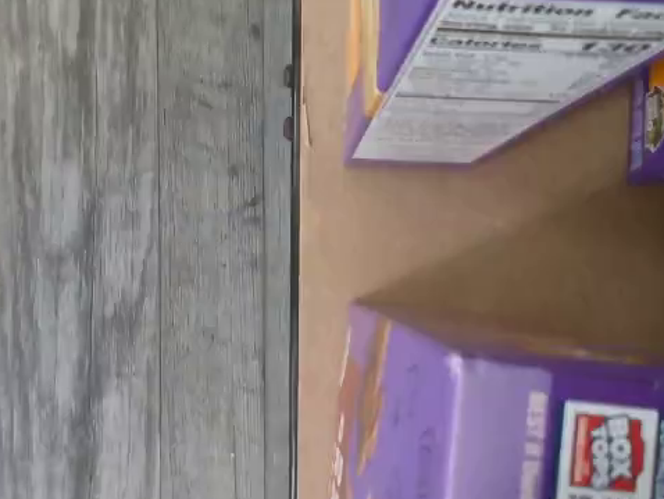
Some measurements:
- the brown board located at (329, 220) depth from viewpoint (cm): 31
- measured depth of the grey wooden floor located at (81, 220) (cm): 37
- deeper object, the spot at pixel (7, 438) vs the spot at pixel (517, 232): spot at pixel (7, 438)
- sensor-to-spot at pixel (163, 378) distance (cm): 38
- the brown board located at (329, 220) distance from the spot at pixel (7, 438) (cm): 18
